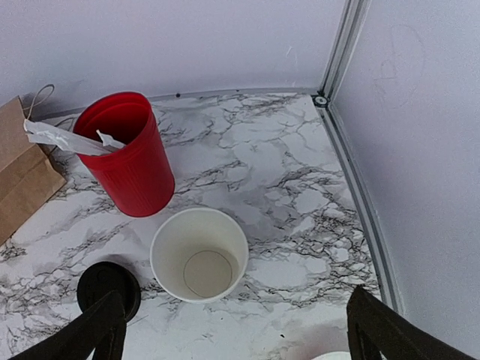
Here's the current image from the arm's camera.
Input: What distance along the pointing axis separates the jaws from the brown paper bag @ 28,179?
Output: 23.8 cm
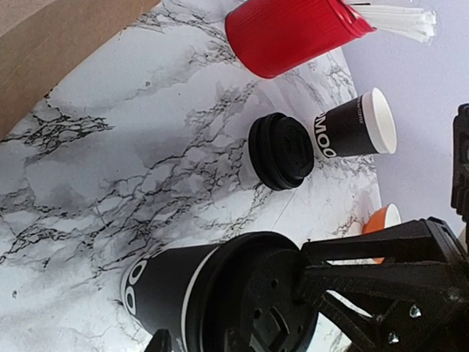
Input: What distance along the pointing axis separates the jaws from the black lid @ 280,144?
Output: 22.6 cm
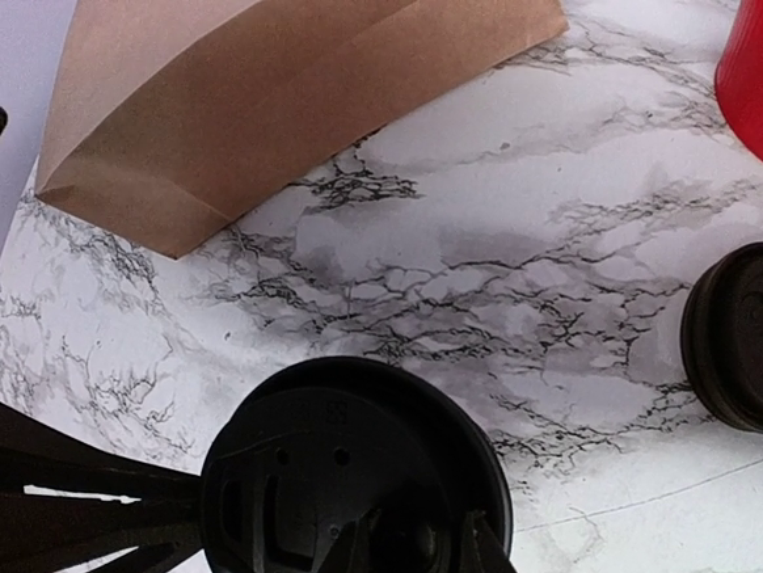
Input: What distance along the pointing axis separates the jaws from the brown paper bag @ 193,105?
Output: 15.4 cm
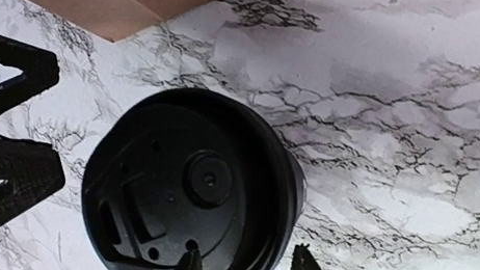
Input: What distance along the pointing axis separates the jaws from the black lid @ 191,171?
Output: 3.3 cm
